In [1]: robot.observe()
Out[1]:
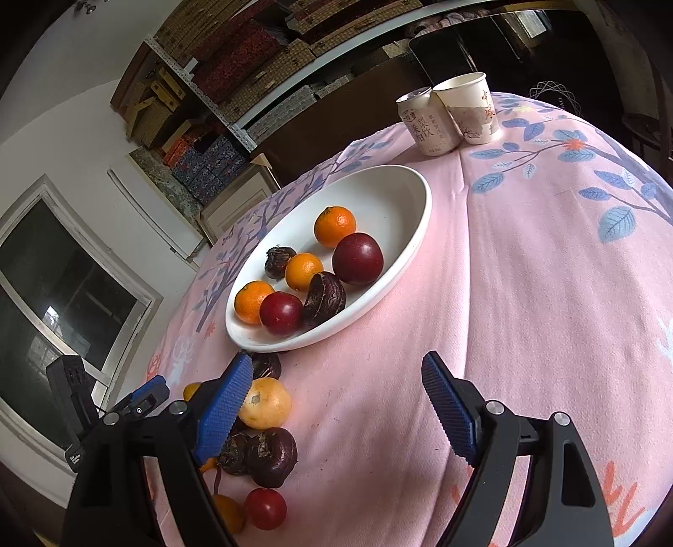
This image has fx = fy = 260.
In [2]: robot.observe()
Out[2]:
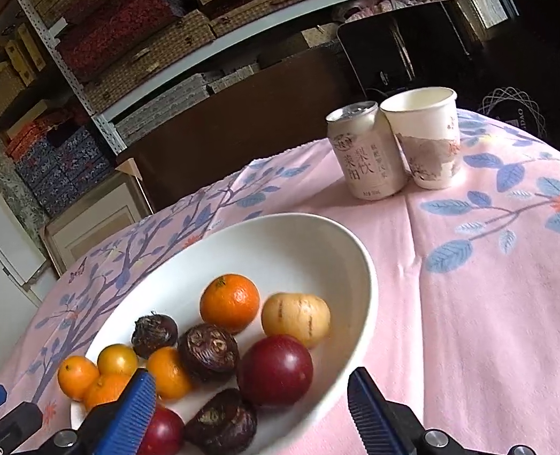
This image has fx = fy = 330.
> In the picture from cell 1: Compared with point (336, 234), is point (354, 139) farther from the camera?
Yes.
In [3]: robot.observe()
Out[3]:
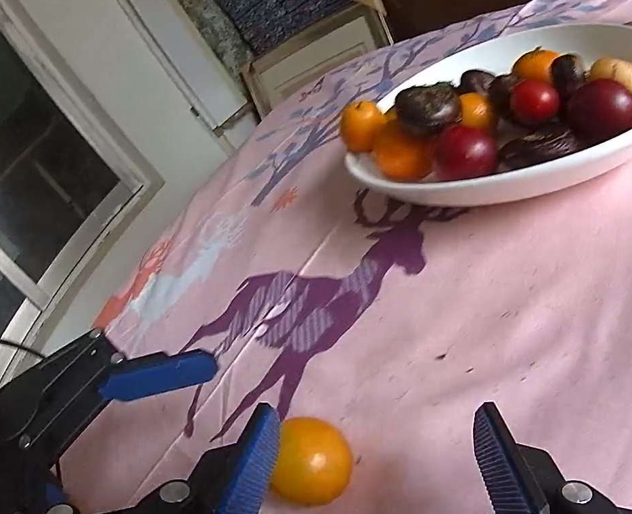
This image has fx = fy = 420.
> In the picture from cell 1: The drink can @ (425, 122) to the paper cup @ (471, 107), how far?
About 7 centimeters.
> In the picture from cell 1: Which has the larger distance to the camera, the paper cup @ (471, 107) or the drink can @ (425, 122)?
The drink can.
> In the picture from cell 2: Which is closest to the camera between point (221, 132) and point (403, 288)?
Point (403, 288).
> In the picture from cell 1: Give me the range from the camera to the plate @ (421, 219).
About 18 centimeters.
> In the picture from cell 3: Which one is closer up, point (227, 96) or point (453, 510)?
Point (453, 510).
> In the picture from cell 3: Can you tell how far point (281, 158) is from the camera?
About 52 centimeters.
